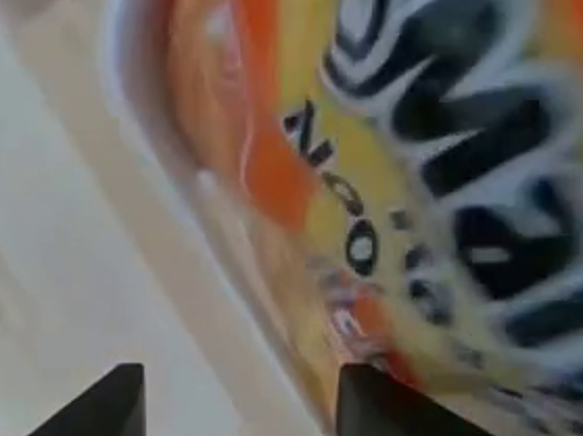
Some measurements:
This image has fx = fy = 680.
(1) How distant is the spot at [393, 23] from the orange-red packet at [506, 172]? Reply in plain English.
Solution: The segment joining the orange-red packet at [506, 172] and the spot at [393, 23] has a length of 0.7 inches.
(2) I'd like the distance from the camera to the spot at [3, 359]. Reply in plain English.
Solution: In camera coordinates, the spot at [3, 359] has a depth of 8.7 inches.
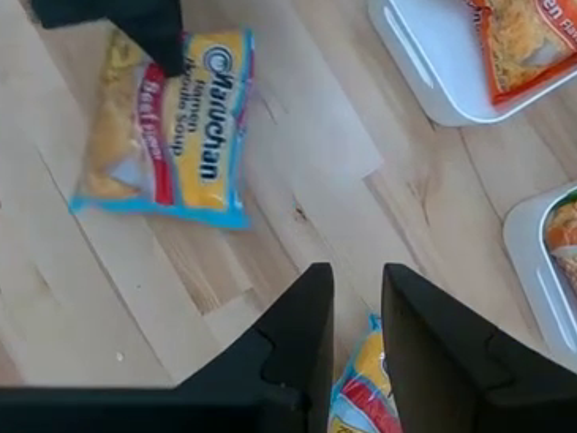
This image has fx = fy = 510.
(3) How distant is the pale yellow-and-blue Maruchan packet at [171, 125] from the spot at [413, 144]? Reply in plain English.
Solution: The segment joining the spot at [413, 144] and the pale yellow-and-blue Maruchan packet at [171, 125] has a length of 7.0 inches.
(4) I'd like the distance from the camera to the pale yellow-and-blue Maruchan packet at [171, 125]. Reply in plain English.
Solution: In camera coordinates, the pale yellow-and-blue Maruchan packet at [171, 125] has a depth of 14.0 inches.
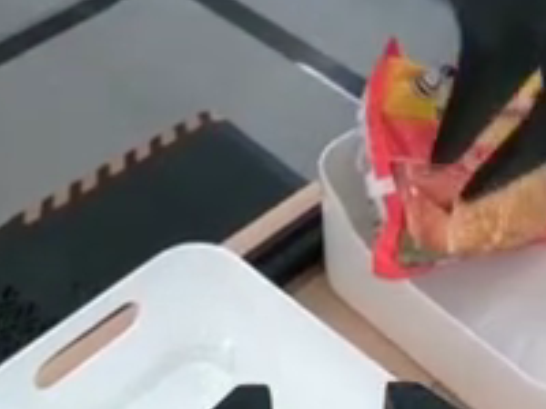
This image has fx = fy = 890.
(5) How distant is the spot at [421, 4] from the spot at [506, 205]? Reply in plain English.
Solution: The segment joining the spot at [506, 205] and the spot at [421, 4] has a length of 68.6 inches.
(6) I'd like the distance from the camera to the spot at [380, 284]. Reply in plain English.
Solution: In camera coordinates, the spot at [380, 284] has a depth of 17.3 inches.
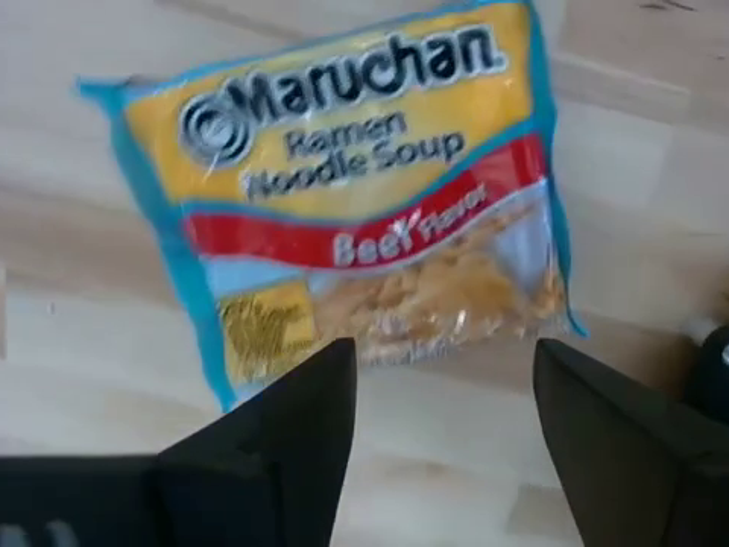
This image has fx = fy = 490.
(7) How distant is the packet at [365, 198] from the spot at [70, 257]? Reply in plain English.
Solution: The segment joining the spot at [70, 257] and the packet at [365, 198] has a length of 5.2 inches.
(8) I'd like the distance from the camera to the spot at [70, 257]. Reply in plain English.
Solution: In camera coordinates, the spot at [70, 257] has a depth of 8.2 inches.
